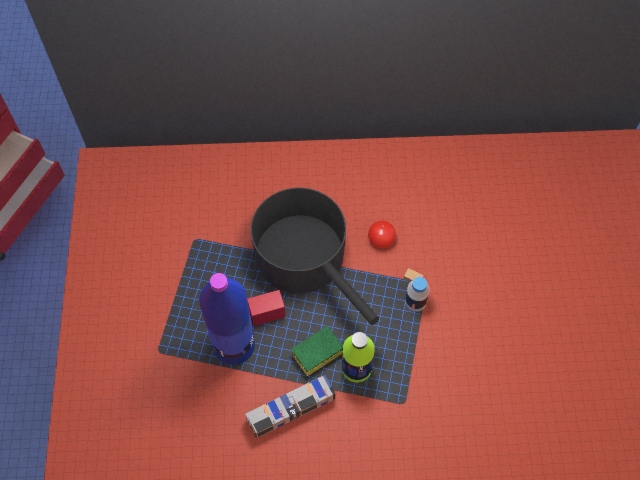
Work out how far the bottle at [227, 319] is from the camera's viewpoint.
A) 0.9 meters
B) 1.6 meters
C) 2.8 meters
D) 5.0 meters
B)
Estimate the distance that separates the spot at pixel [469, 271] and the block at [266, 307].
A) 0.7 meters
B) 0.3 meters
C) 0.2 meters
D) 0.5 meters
D)
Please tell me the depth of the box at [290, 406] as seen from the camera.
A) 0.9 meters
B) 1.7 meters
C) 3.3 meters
B)
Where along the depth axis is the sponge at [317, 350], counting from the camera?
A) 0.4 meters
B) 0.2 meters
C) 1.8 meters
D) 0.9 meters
C)
